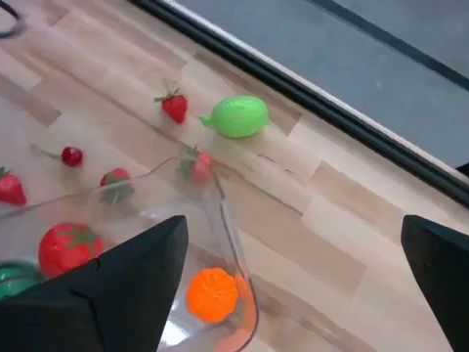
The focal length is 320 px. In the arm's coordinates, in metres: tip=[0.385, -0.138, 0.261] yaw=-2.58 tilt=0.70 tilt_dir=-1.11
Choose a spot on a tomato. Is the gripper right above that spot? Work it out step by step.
Tomato: at (70, 244)
Where the gripper would land: (263, 271)
Error right in the image ≈ -0.184 m
Error up in the image ≈ 0.018 m
Image right, in the arm's axes = (cos(yaw), sin(yaw)) = (cos(-2.58), sin(-2.58)) = (-0.846, -0.533)
Image up, in the arm's axes = (-sin(yaw), cos(yaw)) = (0.533, -0.846)
Move = error right * image right + error up * image up = -0.184 * (-0.846, -0.533) + 0.018 * (0.533, -0.846) = (0.165, 0.083) m
New position = tip + move = (0.385, -0.138) + (0.165, 0.083) = (0.550, -0.055) m
Length of the move = sqrt(0.165^2 + 0.083^2) = 0.185 m
Lined up (within 0.02 m)? 0.185 >= 0.02, so no
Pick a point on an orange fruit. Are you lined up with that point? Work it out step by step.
Orange fruit: at (213, 291)
Where the gripper would land: (263, 271)
Error right in the image ≈ -0.051 m
Error up in the image ≈ -0.022 m
Image right, in the arm's axes = (cos(yaw), sin(yaw)) = (cos(-2.58), sin(-2.58)) = (-0.846, -0.533)
Image up, in the arm's axes = (-sin(yaw), cos(yaw)) = (0.533, -0.846)
Move = error right * image right + error up * image up = -0.051 * (-0.846, -0.533) + (-0.022) * (0.533, -0.846) = (0.031, 0.046) m
New position = tip + move = (0.385, -0.138) + (0.031, 0.046) = (0.416, -0.092) m
Length of the move = sqrt(0.031^2 + 0.046^2) = 0.055 m
Lined up (within 0.02 m)? 0.055 >= 0.02, so no
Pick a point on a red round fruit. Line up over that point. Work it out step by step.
Red round fruit: at (72, 155)
Where the gripper would land: (263, 271)
Error right in the image ≈ -0.219 m
Error up in the image ≈ 0.120 m
Image right, in the arm's axes = (cos(yaw), sin(yaw)) = (cos(-2.58), sin(-2.58)) = (-0.846, -0.533)
Image up, in the arm's axes = (-sin(yaw), cos(yaw)) = (0.533, -0.846)
Move = error right * image right + error up * image up = -0.219 * (-0.846, -0.533) + 0.120 * (0.533, -0.846) = (0.249, 0.015) m
New position = tip + move = (0.385, -0.138) + (0.249, 0.015) = (0.634, -0.123) m
Length of the move = sqrt(0.249^2 + 0.015^2) = 0.249 m
Already lined up (within 0.02 m)? 0.249 >= 0.02, so no
